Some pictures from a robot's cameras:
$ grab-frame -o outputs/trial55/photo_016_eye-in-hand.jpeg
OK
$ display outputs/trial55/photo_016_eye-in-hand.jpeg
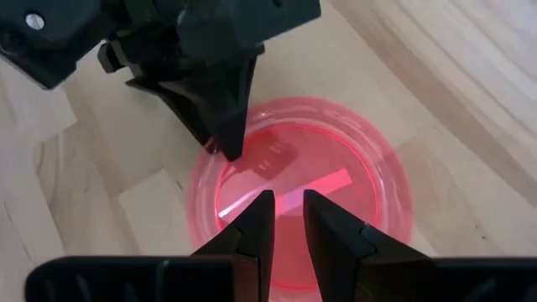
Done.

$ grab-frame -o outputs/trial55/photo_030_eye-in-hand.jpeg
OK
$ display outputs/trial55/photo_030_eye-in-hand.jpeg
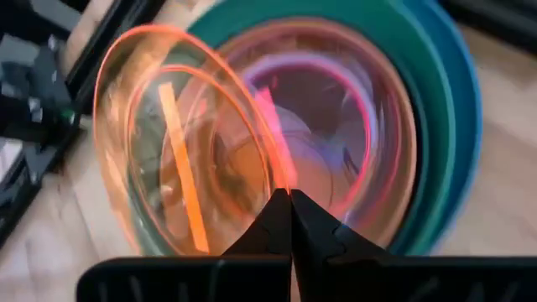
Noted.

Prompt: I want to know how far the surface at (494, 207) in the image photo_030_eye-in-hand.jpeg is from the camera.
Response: 15.6 centimetres

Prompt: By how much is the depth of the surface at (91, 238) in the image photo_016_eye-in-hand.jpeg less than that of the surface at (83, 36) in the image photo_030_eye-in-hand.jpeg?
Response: 23.0 centimetres

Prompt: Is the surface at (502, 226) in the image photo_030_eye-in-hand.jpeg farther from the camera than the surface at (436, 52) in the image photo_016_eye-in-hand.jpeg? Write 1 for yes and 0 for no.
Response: 0

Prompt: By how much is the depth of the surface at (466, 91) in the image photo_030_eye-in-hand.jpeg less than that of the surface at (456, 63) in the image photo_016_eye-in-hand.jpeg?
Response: 6.9 centimetres

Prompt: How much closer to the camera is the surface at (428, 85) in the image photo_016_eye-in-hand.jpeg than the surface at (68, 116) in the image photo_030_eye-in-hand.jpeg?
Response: 16.7 centimetres

